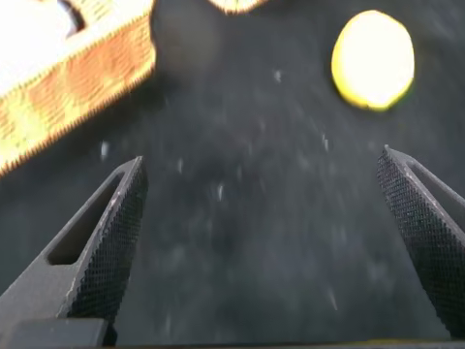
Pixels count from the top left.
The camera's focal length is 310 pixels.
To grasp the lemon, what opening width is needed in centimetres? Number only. 7.2
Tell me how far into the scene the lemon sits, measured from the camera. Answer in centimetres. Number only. 25.7
